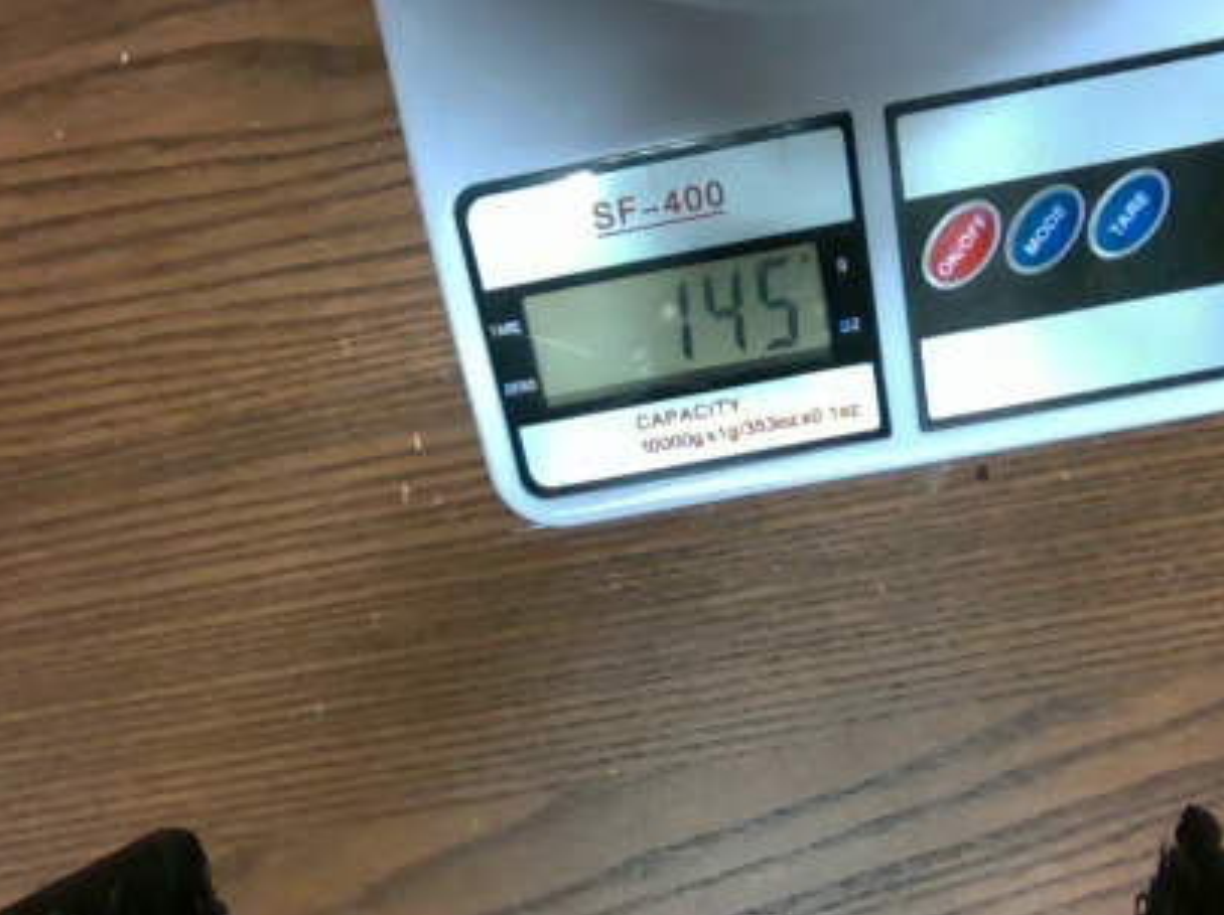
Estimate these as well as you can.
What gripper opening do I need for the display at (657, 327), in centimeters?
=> roughly 1.8 centimeters
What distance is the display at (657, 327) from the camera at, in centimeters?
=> roughly 17.3 centimeters
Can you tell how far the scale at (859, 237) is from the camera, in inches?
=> roughly 6.6 inches
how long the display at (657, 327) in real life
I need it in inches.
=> roughly 2.0 inches
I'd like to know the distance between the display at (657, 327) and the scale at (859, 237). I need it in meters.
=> roughly 0.038 meters
